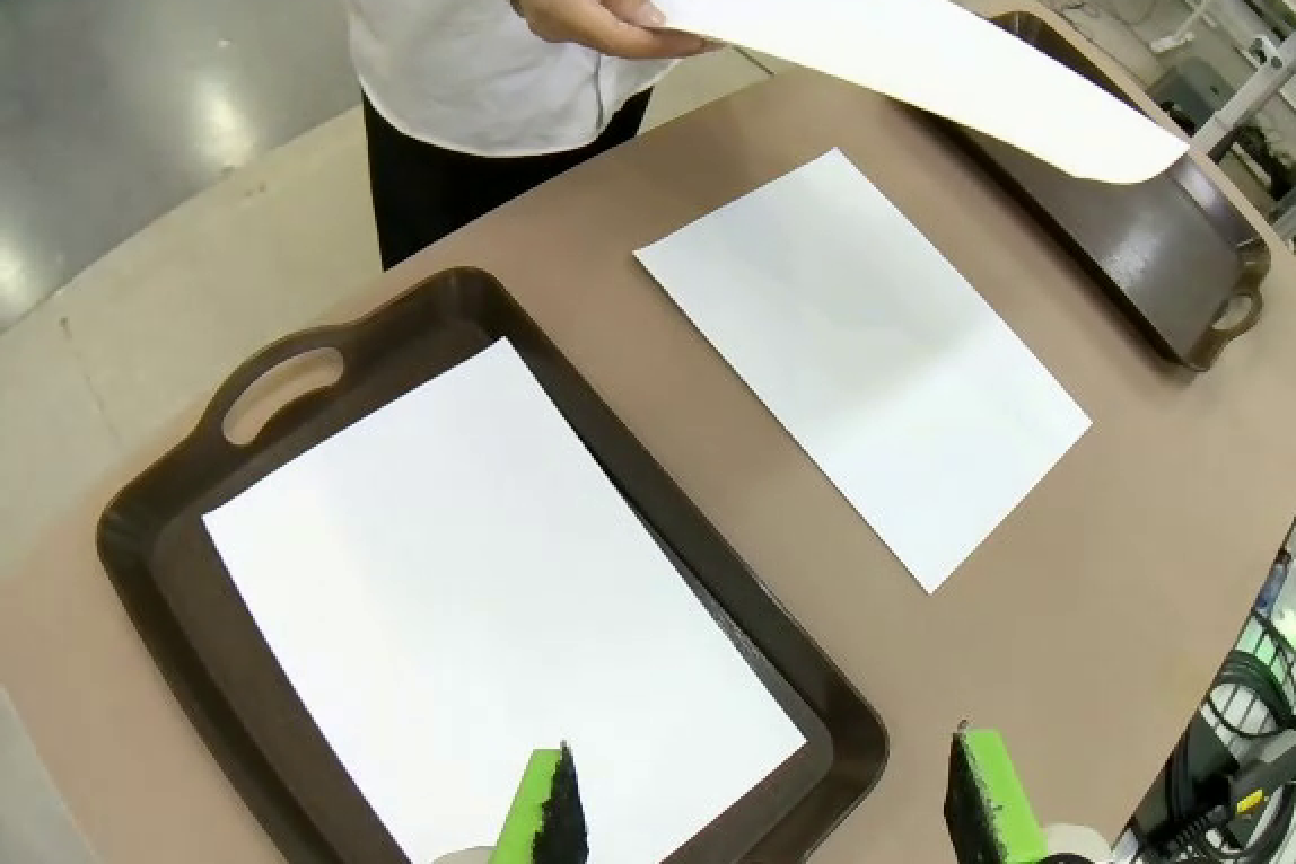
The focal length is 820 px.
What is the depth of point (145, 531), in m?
0.38
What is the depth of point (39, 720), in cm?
33.8
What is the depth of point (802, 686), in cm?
44.9
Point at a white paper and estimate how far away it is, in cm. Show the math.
Pixel: (881, 359)
Endpoints: (741, 199), (1011, 508)
Span in the image = √((1011 - 741)² + (508 - 199)²) = 410 px
Real span ≈ 29.3 cm
Distance = focal length · real span / span in the image = 820 · 29.3 / 410 = 58.6 cm
